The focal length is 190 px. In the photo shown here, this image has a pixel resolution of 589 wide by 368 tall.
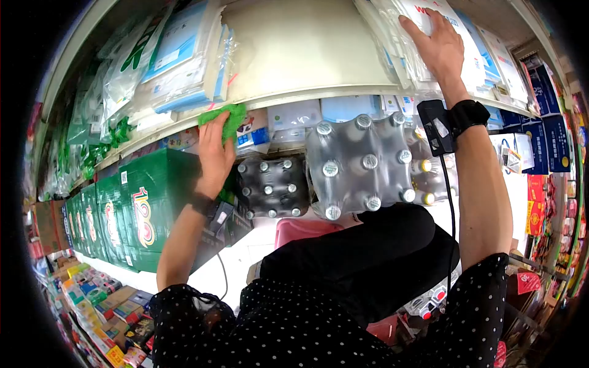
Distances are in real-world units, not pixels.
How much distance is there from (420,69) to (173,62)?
0.40 metres

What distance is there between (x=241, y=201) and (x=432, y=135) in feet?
2.23

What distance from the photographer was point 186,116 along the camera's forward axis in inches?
12.49

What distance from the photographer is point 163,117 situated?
0.921 ft

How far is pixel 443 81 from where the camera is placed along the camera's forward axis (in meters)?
0.18

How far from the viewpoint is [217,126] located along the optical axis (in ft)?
0.97

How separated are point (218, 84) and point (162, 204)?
0.27 meters

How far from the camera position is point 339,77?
1.102 ft

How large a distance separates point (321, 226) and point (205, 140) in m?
0.60

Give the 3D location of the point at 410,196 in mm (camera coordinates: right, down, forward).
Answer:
(179, 18, 316)

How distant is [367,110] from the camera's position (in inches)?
24.80

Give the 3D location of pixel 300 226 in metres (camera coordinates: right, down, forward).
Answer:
(-0.054, 0.169, 0.780)

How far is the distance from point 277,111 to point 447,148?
1.757 ft

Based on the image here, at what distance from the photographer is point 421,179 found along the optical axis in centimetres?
38.8

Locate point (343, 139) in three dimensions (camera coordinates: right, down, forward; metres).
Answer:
(0.063, -0.099, 0.389)

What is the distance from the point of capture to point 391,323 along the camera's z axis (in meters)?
0.58

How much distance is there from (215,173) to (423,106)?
1.139 ft

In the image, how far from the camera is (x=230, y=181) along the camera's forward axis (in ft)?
2.07
